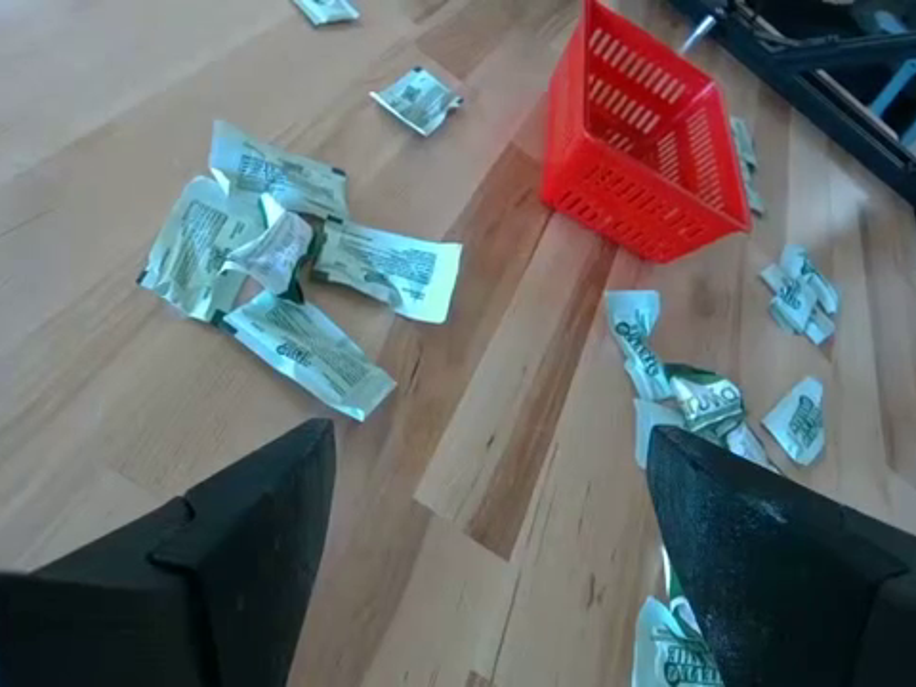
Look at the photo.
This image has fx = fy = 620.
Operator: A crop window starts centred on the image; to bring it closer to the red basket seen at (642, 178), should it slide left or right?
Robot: right
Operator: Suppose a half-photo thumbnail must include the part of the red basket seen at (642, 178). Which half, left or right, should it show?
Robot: right
